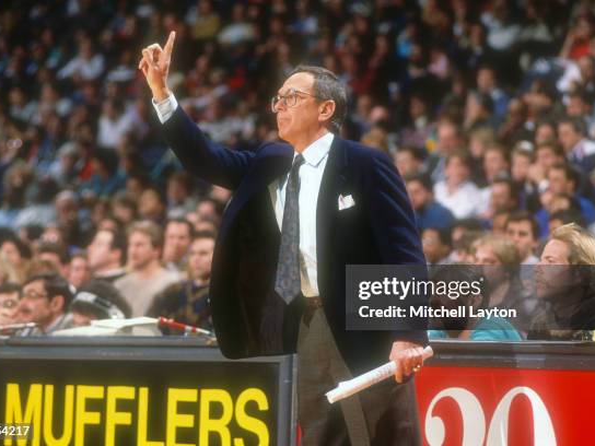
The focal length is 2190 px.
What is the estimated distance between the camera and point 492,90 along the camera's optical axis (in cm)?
1932

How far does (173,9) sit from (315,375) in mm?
19960

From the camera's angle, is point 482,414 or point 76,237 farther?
point 76,237

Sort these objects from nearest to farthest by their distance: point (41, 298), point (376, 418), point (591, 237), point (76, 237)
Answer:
point (376, 418)
point (591, 237)
point (41, 298)
point (76, 237)

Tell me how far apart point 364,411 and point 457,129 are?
488 inches

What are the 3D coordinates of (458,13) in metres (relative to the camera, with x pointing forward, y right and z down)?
(20.99, 1.54, -2.01)

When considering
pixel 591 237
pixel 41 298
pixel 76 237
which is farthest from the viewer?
pixel 76 237

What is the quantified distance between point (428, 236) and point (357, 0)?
902 centimetres

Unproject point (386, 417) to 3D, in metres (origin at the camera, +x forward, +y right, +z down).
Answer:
(6.40, 0.26, 0.57)

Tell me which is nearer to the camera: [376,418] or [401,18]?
[376,418]

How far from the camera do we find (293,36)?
23.5 metres

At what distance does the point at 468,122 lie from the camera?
744 inches

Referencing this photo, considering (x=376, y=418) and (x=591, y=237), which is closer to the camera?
(x=376, y=418)

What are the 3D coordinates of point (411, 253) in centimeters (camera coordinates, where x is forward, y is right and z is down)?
(637, 33, 9)

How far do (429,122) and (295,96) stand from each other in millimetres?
13600

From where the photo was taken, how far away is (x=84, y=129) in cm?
2519

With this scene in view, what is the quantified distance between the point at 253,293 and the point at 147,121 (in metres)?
18.2

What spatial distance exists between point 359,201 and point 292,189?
0.30 meters

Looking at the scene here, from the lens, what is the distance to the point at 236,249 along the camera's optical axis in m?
6.76

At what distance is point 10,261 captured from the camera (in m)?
17.9

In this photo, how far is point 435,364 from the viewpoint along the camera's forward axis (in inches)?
291

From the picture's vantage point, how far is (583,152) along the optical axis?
16653 mm

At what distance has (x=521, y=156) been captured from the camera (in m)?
16.7
